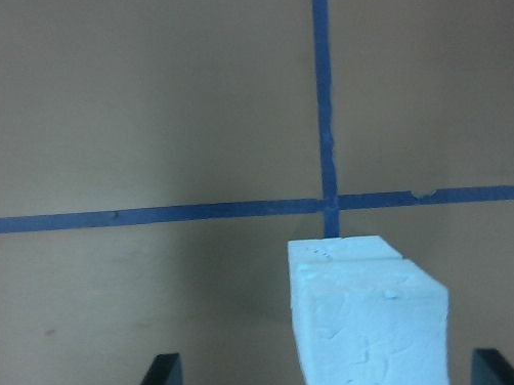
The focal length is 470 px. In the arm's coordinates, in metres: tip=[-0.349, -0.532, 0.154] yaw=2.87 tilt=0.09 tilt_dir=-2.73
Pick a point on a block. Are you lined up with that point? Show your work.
Block: pixel (369, 310)
Where the gripper would land: (310, 324)
Gap right in the image ≈ 0.025 m
Gap up in the image ≈ 0.005 m
Image right, in the arm's axes = (cos(yaw), sin(yaw)) = (cos(2.87), sin(2.87)) = (-0.963, 0.268)
Image up, in the arm's axes = (-sin(yaw), cos(yaw)) = (-0.268, -0.963)
Move = gap right × image right + gap up × image up = 0.025 × (-0.963, 0.268) + 0.005 × (-0.268, -0.963) = (-0.025, 0.002) m
New position = tip + move = (-0.349, -0.532) + (-0.025, 0.002) = (-0.374, -0.530) m
Length of the move = √((-0.025)² + 0.002²) = 0.025 m
Lined up (within 0.02 m)? 0.025 ≥ 0.02, so no
